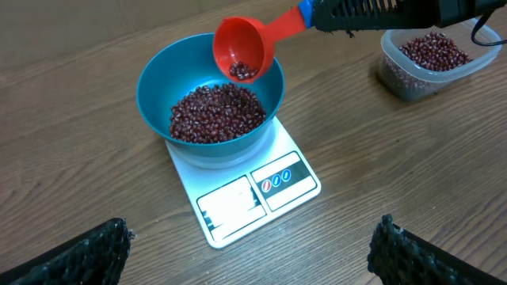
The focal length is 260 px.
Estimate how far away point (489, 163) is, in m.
0.351
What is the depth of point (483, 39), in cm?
38.3
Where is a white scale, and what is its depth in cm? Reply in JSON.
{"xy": [247, 186], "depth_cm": 31.6}
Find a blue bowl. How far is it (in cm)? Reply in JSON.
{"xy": [182, 68], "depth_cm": 34.7}
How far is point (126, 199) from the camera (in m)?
0.330
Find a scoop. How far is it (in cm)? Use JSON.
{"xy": [245, 39], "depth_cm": 25.8}
